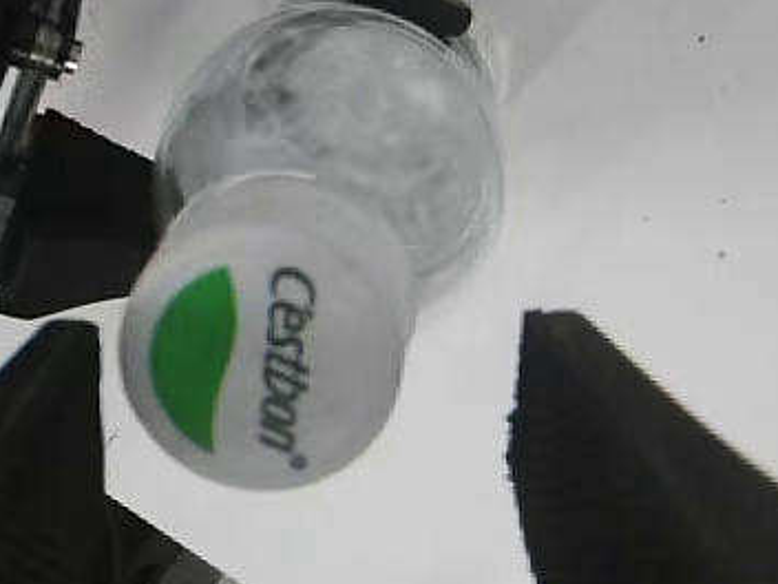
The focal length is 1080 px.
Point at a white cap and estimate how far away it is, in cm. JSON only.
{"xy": [268, 315], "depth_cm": 11.3}
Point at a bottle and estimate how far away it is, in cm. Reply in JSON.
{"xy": [319, 197], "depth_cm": 12.6}
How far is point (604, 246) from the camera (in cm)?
28.5
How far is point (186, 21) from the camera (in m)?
0.29
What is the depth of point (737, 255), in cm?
28.1
